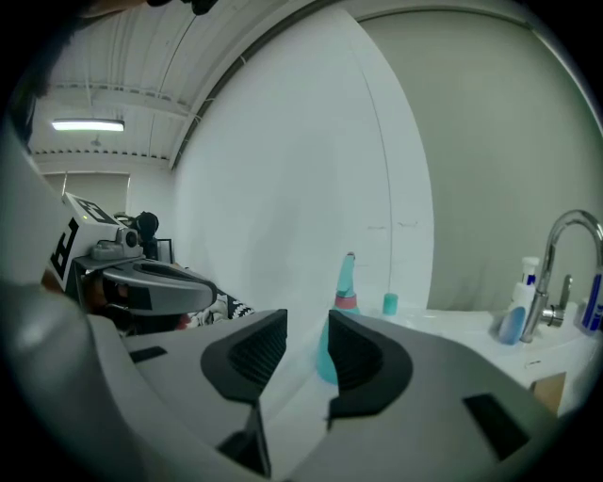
Give me the difference in range between the point at x=237, y=268 and the point at x=299, y=238, the first being farther.
A: 48.3 centimeters
B: 24.0 centimeters
B

Compared to the point at x=418, y=245, how much farther from the lens is the point at x=233, y=179?
A: 45.1 centimeters
B: 88.8 centimeters
A

Could you estimate how far the point at x=319, y=231 is from the camera?
A: 96.7 centimeters
B: 41.3 centimeters
C: 63.2 centimeters
B

